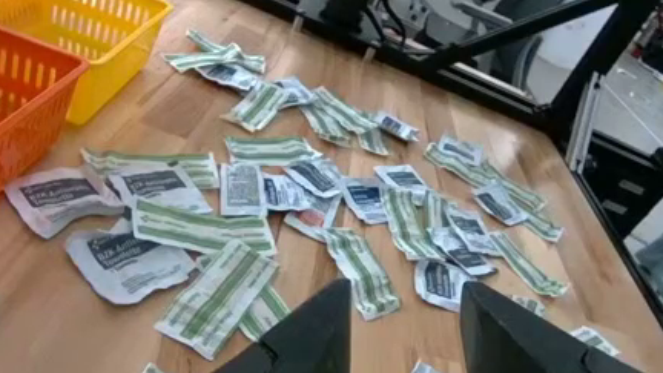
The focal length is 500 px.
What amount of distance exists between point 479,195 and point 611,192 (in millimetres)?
433

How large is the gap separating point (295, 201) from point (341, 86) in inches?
10.72

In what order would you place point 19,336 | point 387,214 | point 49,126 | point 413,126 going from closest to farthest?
point 19,336, point 49,126, point 387,214, point 413,126

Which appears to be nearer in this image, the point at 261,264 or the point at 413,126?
the point at 261,264

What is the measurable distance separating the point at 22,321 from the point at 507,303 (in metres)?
0.233

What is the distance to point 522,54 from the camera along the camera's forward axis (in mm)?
2059

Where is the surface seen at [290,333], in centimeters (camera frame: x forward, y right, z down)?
(7.8, -0.6, 2.3)

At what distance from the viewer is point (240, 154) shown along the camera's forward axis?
412mm

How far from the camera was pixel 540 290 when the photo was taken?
41.1 centimetres

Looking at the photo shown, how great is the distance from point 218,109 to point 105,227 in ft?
0.621

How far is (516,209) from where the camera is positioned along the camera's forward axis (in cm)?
51.7

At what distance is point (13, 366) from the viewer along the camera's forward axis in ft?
0.715

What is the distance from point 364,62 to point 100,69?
0.444 m

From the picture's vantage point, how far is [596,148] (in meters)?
0.779

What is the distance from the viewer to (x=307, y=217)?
1.236ft

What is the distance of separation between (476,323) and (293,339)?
3.6 centimetres

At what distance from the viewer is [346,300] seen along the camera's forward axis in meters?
0.094

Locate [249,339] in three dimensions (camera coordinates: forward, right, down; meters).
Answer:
(0.270, -0.045, 0.084)

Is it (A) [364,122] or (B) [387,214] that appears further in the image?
(A) [364,122]

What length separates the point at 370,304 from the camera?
32.5 centimetres

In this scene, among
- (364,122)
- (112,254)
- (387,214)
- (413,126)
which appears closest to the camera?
(112,254)

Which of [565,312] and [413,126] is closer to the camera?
[565,312]

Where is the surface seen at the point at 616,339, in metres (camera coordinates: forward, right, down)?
(0.393, 0.240, 0.129)
